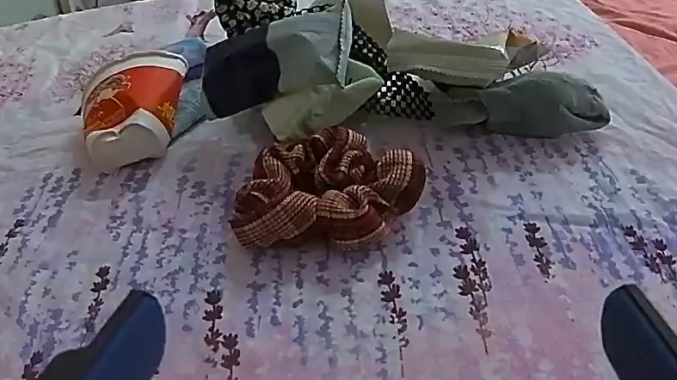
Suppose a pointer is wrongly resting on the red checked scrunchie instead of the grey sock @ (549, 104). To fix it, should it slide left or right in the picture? right
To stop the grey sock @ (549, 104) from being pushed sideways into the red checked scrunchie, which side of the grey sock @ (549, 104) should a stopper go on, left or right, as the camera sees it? left
